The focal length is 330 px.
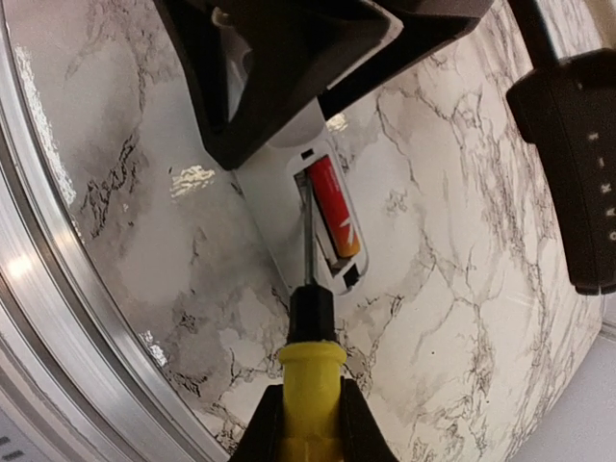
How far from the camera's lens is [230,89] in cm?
9.5

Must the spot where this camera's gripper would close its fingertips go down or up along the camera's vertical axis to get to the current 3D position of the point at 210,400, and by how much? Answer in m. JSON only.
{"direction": "down", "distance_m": 0.035}

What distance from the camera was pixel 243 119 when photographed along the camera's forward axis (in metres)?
0.078

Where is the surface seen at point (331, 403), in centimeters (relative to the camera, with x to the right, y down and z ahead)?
(0.8, 4.4, 7.5)

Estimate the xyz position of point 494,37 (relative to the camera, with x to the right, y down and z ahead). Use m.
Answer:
(0.151, -0.149, 0.198)

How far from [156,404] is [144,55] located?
0.157 m

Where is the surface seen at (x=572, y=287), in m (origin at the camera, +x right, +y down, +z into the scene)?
(0.370, 0.080, 0.342)

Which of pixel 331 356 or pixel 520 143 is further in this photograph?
pixel 520 143

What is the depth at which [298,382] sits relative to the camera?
78 millimetres

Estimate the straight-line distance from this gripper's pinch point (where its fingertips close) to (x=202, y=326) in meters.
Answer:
0.066

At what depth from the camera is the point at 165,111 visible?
0.119 metres

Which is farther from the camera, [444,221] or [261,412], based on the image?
[444,221]

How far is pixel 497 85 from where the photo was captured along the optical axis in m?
0.204

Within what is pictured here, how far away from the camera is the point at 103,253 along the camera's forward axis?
4.63 inches

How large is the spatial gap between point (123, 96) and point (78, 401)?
0.138 metres

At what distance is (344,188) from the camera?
0.140 metres

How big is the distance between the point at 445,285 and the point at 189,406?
6.77 inches

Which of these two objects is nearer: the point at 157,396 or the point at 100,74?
the point at 100,74

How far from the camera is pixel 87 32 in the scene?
98mm

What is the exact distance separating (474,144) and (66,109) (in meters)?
0.231

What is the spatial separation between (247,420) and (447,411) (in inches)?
7.38

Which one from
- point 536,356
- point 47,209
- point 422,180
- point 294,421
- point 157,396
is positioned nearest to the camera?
point 294,421

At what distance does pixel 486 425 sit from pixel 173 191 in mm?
397

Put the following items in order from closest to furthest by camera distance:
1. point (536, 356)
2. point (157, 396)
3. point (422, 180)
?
point (157, 396), point (422, 180), point (536, 356)

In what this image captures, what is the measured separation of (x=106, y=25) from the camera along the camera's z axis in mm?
101

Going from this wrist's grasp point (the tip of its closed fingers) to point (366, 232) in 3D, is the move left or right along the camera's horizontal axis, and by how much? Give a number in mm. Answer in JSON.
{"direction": "right", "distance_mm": 32}

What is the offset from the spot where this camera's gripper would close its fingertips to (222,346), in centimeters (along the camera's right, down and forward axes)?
(-3.8, 0.4, 5.2)
